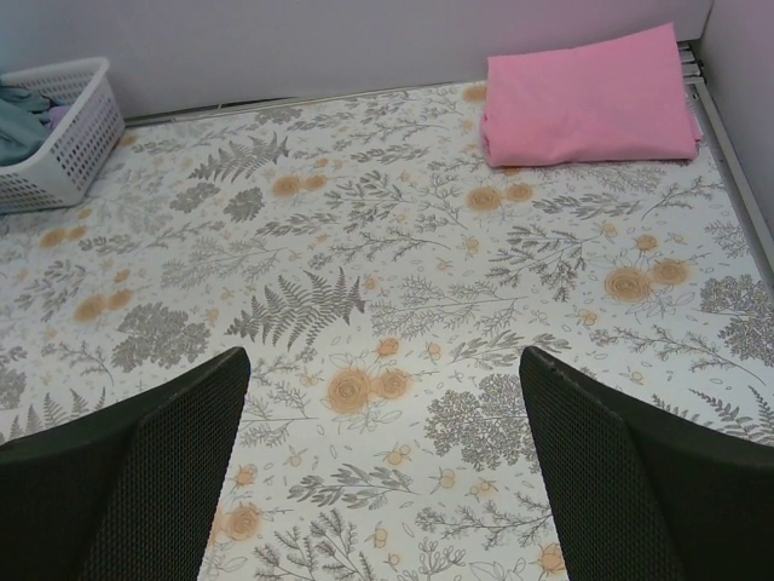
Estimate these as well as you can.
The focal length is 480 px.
In reality, the pink cloth at pixel x=606, y=102 is 230 mm wide.
